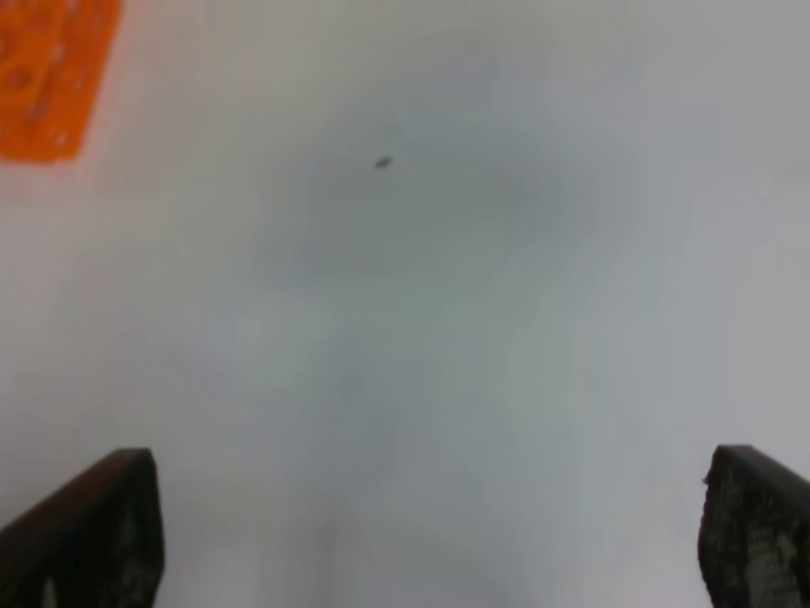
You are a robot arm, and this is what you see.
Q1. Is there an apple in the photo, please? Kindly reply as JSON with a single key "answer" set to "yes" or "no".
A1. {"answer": "no"}

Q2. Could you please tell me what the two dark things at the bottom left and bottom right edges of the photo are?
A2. The gripper's fingers

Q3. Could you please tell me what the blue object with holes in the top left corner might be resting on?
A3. The object there is orange, not blue; it seems to be on a pale surface.

Q4. How much must you move, and which ways, to put your fingers on the spot at (44, 75)? A rough figure will do.
A4. left 17 centimeters / up 4 centimeters / forward 28 centimeters

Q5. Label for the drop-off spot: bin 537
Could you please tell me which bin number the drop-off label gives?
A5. Bin 537

